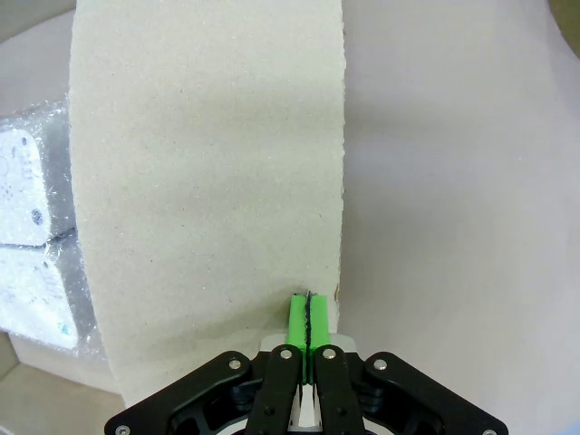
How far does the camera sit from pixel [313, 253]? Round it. Around 14 centimeters
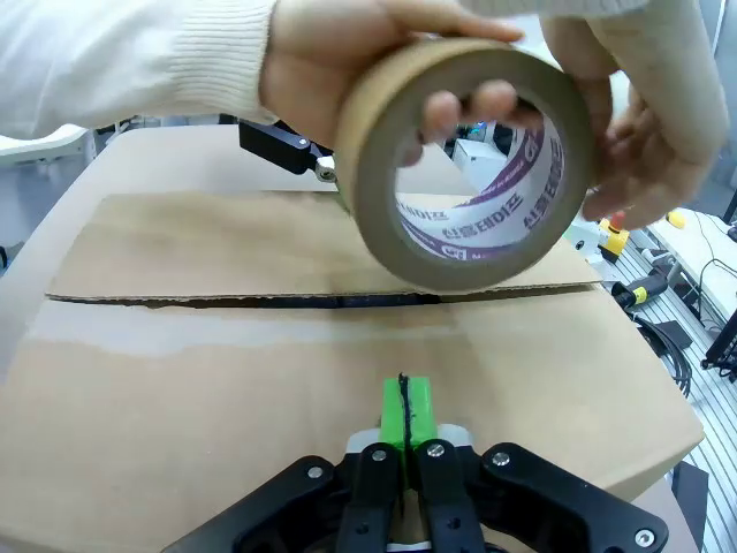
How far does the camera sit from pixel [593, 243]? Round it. Around 73 centimeters
